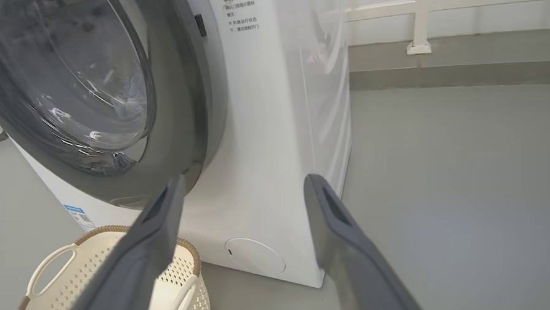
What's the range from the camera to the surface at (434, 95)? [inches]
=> About 35.5 inches from the camera.
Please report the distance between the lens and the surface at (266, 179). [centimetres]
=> It's 37.6 centimetres away.
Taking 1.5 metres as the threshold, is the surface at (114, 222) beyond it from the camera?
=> No
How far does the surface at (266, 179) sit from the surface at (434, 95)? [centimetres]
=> I'd say 73.1 centimetres.
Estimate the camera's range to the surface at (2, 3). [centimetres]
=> I'd estimate 34.3 centimetres.
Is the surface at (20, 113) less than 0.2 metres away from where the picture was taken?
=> No
